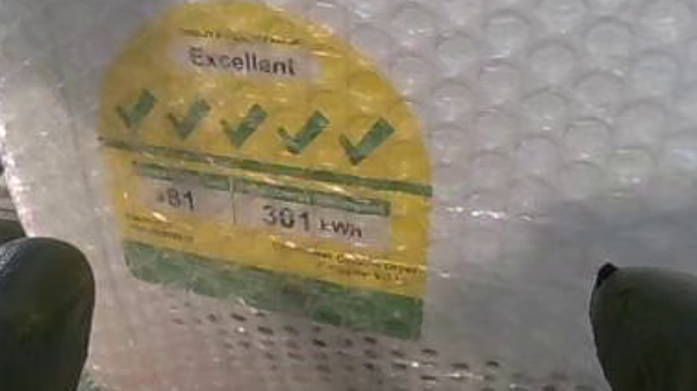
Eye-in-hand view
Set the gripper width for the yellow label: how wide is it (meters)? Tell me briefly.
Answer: roughly 0.081 m
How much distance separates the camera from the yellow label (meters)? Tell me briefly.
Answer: 0.172 m or so.
